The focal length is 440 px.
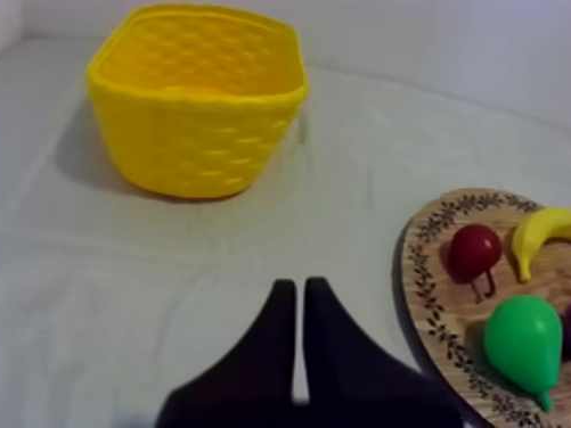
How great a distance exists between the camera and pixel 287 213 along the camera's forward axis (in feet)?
1.39

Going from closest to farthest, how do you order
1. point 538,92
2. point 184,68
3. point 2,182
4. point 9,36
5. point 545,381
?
point 545,381, point 2,182, point 184,68, point 9,36, point 538,92

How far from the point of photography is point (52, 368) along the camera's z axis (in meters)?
0.27

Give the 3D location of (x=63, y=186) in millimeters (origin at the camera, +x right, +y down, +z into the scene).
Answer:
(-219, -28, 395)

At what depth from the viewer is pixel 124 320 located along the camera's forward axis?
307 mm

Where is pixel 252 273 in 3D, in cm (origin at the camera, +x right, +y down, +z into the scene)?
(-2.7, 4.9, 36.1)

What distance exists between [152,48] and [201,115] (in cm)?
21.8

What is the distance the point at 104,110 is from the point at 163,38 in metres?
0.19

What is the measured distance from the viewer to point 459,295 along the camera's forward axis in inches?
14.50

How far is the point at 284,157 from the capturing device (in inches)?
19.36

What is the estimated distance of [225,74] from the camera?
1.733ft

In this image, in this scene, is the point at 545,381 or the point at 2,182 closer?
the point at 545,381

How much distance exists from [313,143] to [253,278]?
0.718 feet

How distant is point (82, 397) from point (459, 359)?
28.2 centimetres

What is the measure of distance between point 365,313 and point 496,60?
537 mm

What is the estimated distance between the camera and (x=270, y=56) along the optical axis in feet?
1.62

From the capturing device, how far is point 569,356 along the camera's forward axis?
12.84 inches

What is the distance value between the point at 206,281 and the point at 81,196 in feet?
0.51

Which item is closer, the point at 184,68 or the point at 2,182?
the point at 2,182

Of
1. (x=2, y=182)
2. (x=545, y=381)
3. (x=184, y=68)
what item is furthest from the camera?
(x=184, y=68)

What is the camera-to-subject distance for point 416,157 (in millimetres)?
531

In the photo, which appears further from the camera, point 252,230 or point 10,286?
point 252,230

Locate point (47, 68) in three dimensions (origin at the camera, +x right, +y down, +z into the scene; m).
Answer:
(-0.351, -0.214, 0.556)
